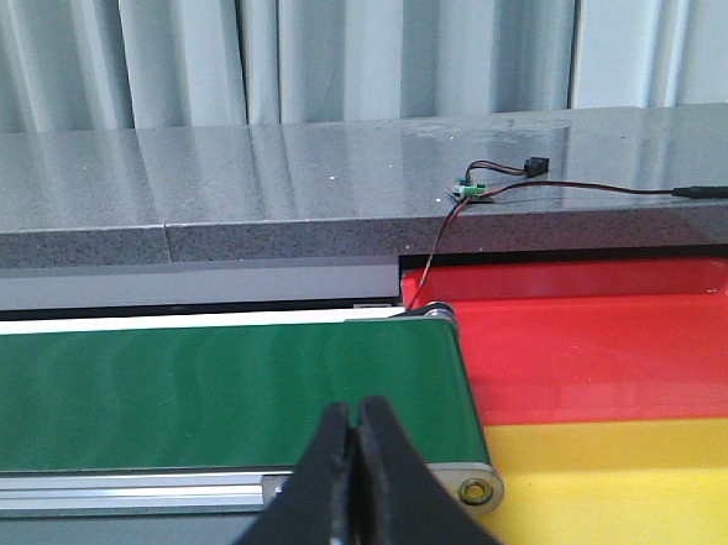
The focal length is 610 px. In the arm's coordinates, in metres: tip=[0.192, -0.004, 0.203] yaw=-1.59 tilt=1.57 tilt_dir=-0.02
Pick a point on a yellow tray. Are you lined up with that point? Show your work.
Yellow tray: at (634, 507)
Where the gripper would land if it went straight down: below the picture
Offset right in the picture ≈ 0.143 m
Offset up in the picture ≈ 0.183 m
Picture right, in the arm's axes = (cos(yaw), sin(yaw)) = (cos(-1.59), sin(-1.59)) = (-0.019, -1.000)
Picture up, in the arm's axes = (-sin(yaw), cos(yaw)) = (1.000, -0.019)
Move = offset right · picture right + offset up · picture up = 0.143 · (-0.019, -1.000) + 0.183 · (1.000, -0.019) = (0.180, -0.146) m
Goal = tip + move = (0.192, -0.004) + (0.180, -0.146) = (0.372, -0.150) m
Distance to move = √(0.180² + (-0.146)²) = 0.232 m
Lined up (within 0.02 m)? 0.232 ≥ 0.02, so no
